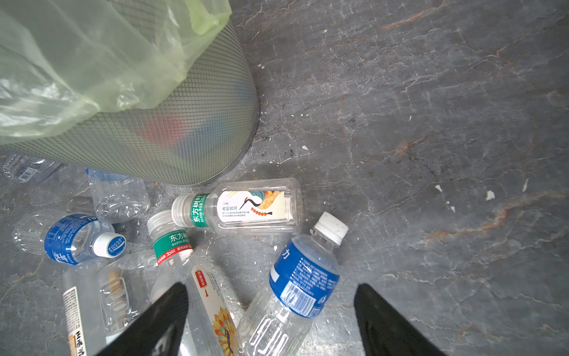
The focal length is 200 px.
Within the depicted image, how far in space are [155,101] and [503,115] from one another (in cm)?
35.4

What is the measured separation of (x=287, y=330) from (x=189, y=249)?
0.148 meters

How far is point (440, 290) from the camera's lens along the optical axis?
21.0 cm

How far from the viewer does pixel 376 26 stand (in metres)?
0.287

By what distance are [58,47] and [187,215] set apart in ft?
0.633

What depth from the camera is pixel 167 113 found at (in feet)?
0.532

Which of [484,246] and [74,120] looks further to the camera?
[484,246]

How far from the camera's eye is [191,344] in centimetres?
20.0

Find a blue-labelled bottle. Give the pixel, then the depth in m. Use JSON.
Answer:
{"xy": [303, 277], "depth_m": 0.186}

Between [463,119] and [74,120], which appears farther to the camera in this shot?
[463,119]

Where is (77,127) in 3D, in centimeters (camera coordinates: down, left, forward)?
(-3.1, 12.6, 12.9)

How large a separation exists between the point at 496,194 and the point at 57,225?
1.796 ft

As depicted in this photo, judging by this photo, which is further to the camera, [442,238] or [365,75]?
[365,75]

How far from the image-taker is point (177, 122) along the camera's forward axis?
0.177m

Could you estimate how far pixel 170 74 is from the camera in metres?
0.118

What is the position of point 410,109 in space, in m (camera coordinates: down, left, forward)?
(-0.082, -0.176, 0.253)

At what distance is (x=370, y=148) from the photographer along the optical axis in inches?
10.05

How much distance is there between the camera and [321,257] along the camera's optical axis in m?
0.192
